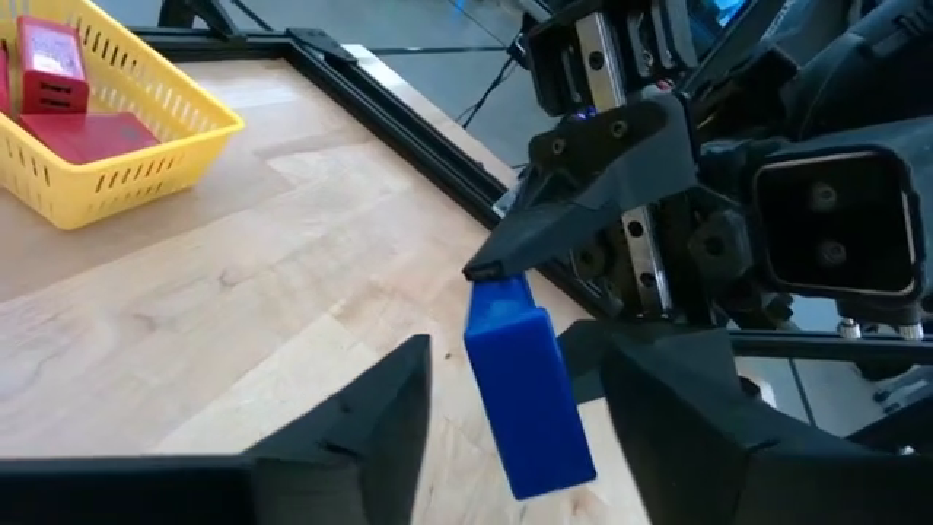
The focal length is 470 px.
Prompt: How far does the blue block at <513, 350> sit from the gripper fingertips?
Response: 2.6 cm

